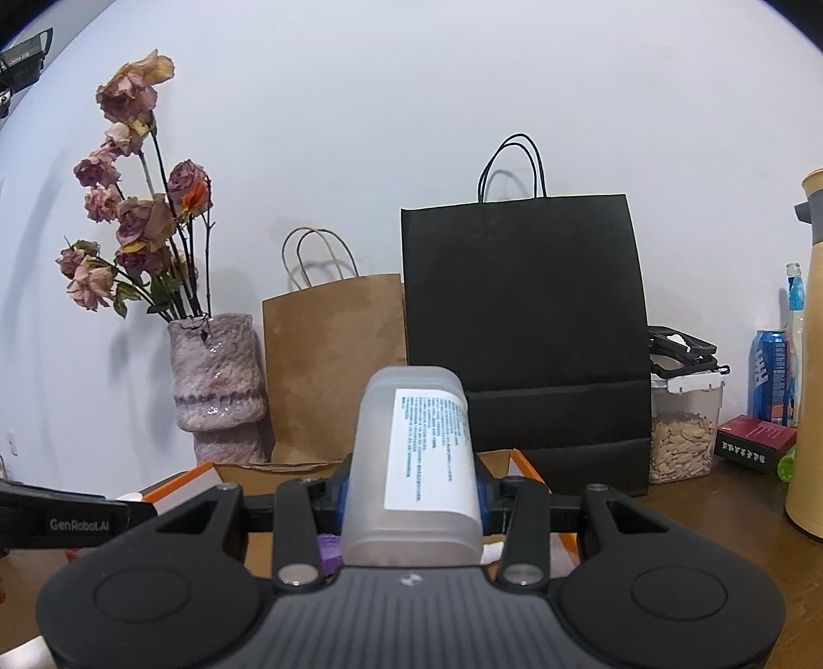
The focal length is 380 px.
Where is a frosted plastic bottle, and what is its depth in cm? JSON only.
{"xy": [412, 509], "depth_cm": 8.7}
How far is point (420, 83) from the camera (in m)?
0.465
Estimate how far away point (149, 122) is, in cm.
27.4
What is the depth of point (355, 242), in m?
0.507
